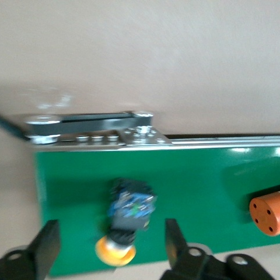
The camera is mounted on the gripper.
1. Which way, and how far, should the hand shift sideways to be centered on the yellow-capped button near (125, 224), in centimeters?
Right 0.9 centimetres.
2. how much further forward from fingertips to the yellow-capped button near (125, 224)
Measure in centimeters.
5.3 centimetres.
